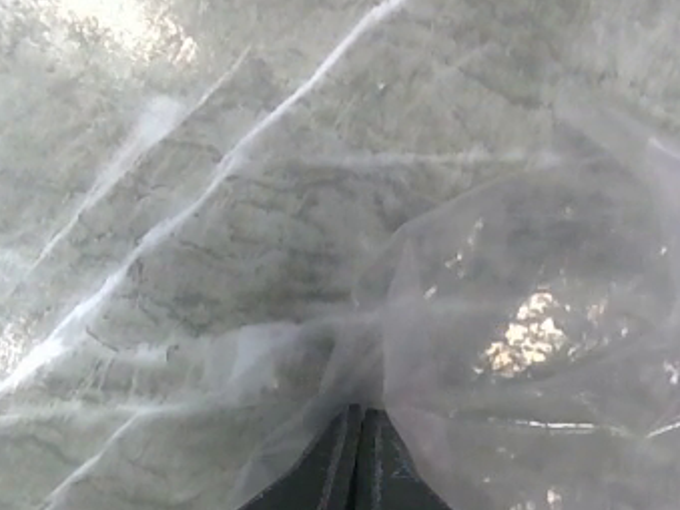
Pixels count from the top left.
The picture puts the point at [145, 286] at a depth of 5.5 inches.
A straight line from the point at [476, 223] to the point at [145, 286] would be 2.5 inches long.
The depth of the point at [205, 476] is 5.8 inches.
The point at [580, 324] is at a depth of 6.3 inches.
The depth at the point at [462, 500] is 6.4 inches.
